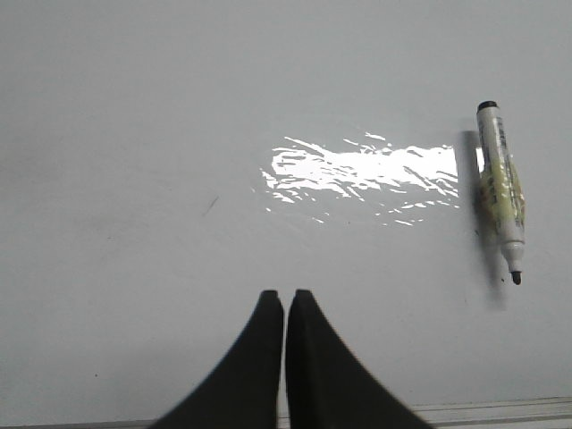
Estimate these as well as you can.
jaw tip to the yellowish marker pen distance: 0.22 m
